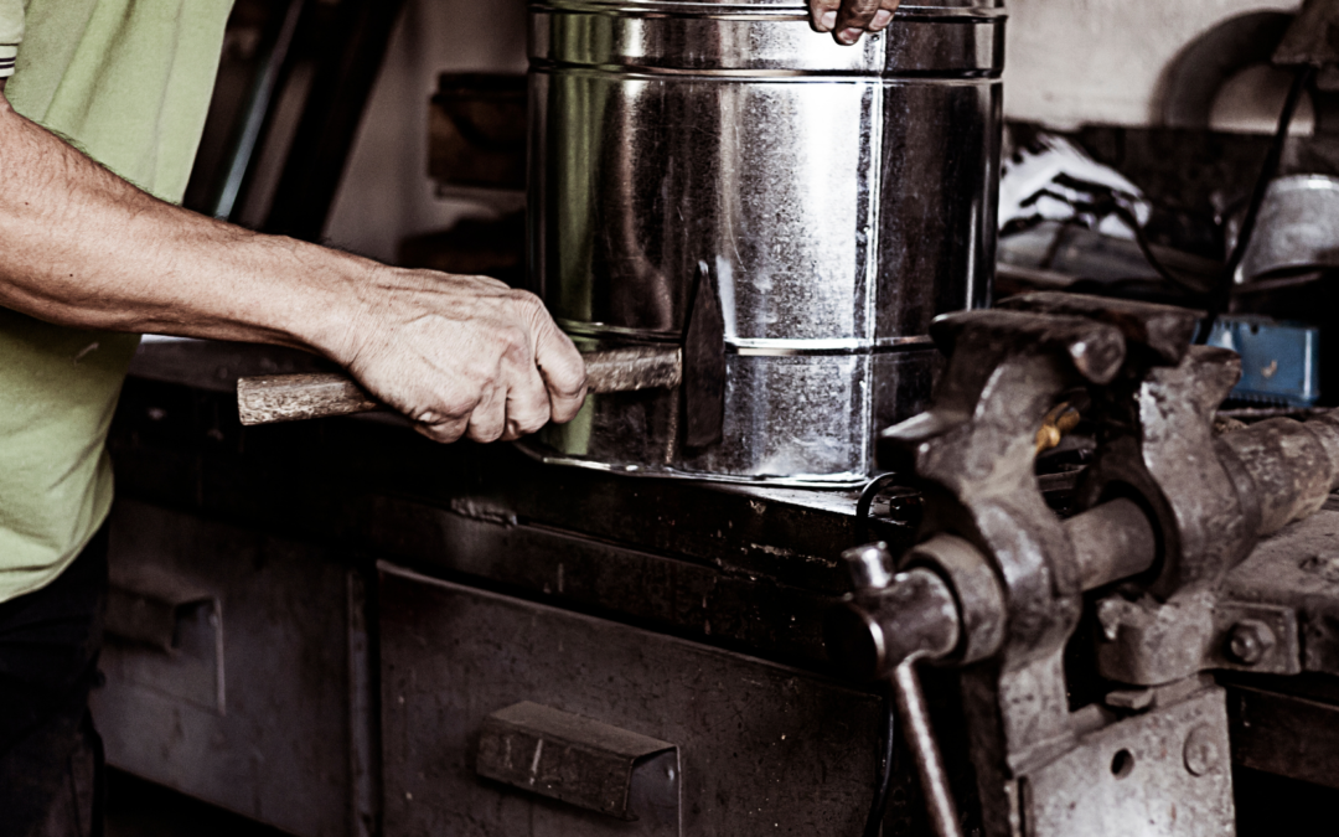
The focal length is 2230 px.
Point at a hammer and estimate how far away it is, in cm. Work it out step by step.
Location: (353, 398)
Edge pixels: (237, 402), (680, 366)
Apparent size = √((680 - 237)² + (402 - 366)²) = 444 px
Physical size ≈ 25.0 cm
Depth = focal length × physical size / apparent size = 2230 × 25.0 / 444 = 125.6 cm
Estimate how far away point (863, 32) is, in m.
1.321
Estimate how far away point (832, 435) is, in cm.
137.9
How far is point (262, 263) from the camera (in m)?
1.253
